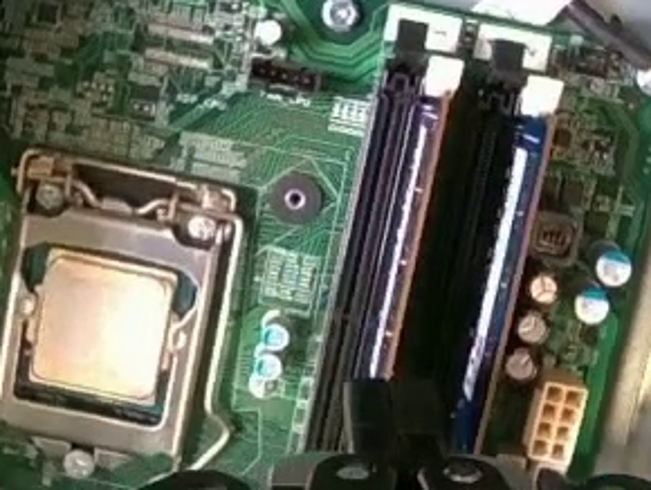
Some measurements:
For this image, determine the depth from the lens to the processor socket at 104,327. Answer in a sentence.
The camera's distance to the processor socket at 104,327 comes out to 8.2 inches.
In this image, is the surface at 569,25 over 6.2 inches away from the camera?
yes
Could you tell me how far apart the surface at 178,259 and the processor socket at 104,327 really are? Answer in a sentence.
distance from the surface at 178,259 to the processor socket at 104,327 is roughly 0.9 inches
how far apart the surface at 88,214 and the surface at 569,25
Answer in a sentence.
The surface at 88,214 and the surface at 569,25 sit about 4.7 inches from each other.
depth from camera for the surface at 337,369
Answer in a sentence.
The range from the camera to the surface at 337,369 is 8.2 inches.
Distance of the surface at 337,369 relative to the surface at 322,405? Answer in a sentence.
Going straight from the surface at 322,405 to the surface at 337,369 covers 0.4 inches.
